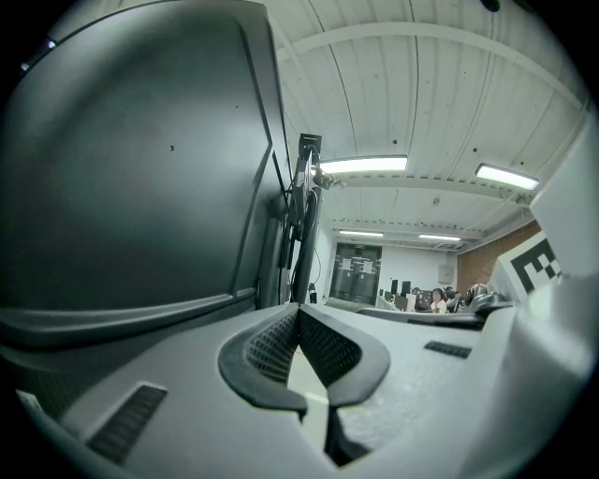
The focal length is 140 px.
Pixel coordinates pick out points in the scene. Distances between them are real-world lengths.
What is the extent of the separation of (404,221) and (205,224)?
14.142ft

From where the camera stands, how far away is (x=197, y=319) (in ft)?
0.389

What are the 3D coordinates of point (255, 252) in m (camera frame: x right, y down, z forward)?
(-0.094, 0.033, 0.299)

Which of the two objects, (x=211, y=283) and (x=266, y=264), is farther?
(x=266, y=264)

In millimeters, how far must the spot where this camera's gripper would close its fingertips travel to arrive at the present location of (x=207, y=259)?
120

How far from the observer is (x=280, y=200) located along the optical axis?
18.27 inches

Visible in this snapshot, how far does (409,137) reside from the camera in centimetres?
122.9

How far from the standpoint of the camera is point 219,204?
0.157 meters

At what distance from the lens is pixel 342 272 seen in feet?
16.229

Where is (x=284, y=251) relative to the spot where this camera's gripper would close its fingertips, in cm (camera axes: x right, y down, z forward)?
(-5.1, -1.1, 31.2)

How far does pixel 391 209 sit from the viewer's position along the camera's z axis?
290.1 centimetres

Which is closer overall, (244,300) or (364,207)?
(244,300)

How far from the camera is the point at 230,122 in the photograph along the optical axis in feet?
0.452

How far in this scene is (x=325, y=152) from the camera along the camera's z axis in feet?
6.116

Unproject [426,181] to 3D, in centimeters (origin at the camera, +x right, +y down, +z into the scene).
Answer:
(202.7, -89.1, 170.6)

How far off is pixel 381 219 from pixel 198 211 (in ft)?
13.598

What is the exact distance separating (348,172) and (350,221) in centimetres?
216.8

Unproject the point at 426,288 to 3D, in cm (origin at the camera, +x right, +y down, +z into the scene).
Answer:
(440.2, 177.6, 373.8)

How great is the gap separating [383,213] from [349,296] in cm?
304.5

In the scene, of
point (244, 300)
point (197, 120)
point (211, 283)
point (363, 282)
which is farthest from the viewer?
point (363, 282)

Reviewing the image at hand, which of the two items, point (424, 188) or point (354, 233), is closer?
point (424, 188)

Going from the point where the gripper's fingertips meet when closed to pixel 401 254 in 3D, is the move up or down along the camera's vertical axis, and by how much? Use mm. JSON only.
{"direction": "down", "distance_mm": 543}

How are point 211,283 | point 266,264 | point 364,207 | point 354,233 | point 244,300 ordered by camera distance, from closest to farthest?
1. point 211,283
2. point 244,300
3. point 266,264
4. point 364,207
5. point 354,233

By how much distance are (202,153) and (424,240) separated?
5.402 m

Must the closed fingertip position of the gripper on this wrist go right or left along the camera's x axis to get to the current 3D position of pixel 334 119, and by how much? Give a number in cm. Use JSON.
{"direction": "right", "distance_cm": 41.3}

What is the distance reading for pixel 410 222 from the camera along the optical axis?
3208mm

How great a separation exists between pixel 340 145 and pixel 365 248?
4.037 meters
